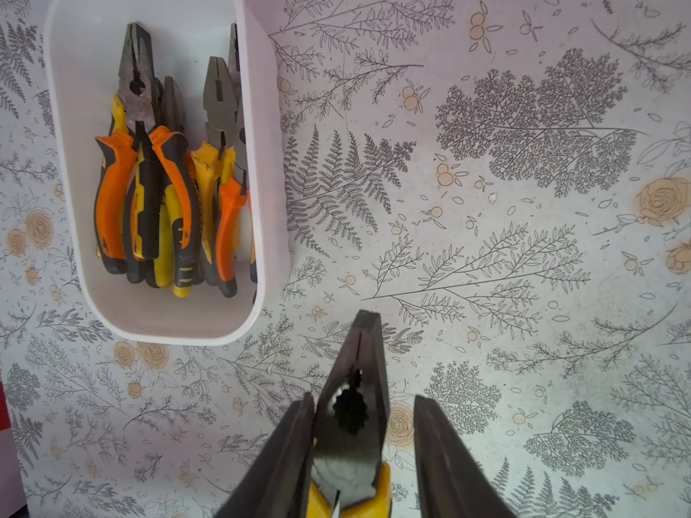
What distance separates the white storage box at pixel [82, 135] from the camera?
Approximately 23.4 cm.
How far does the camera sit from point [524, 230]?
Approximately 20.7 cm.
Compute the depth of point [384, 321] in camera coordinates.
Approximately 24.6 cm.
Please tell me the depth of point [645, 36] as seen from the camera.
Approximately 17.3 cm.
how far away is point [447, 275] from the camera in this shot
Approximately 22.7 cm.
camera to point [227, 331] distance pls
Approximately 21.5 cm.
